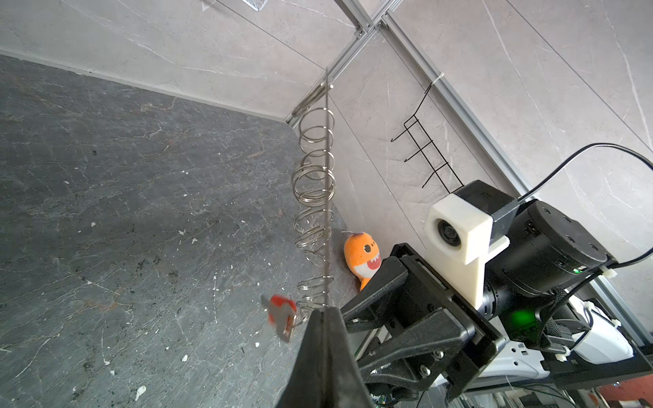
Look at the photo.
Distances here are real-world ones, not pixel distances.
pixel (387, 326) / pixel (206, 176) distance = 45.7 centimeters
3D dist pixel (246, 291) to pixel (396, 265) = 33.5 centimeters
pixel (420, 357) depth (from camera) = 17.1 centimeters
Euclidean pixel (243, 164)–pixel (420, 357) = 55.4 centimeters
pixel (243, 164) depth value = 60.6 centimeters
